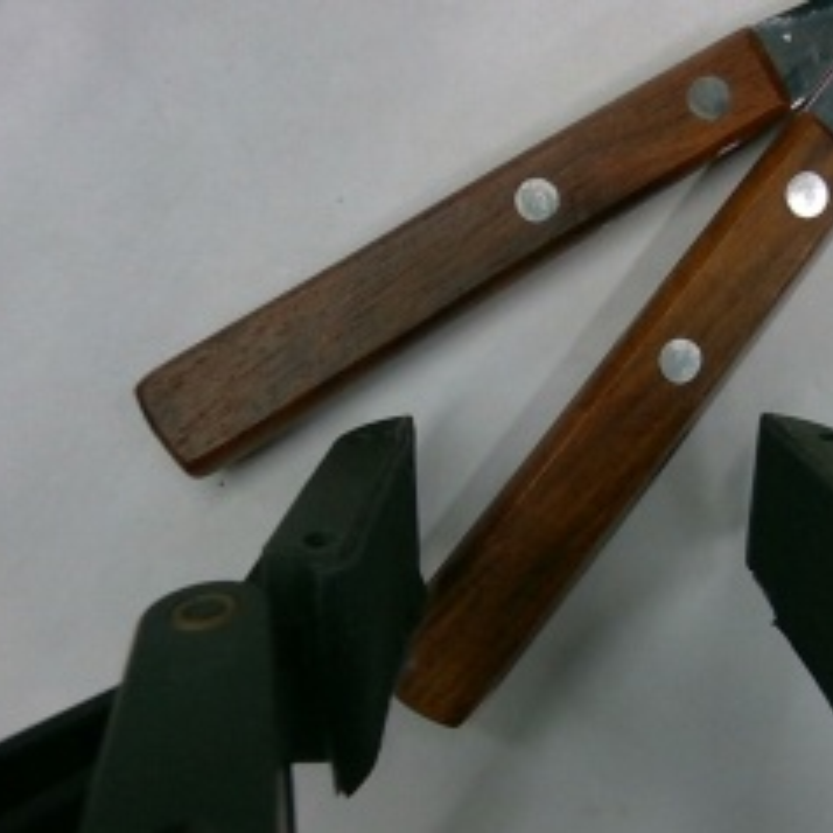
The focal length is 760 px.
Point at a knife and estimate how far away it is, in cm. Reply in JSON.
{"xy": [512, 568], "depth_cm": 10.6}
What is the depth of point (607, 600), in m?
0.12
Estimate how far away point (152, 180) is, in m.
0.11
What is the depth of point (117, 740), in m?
0.05
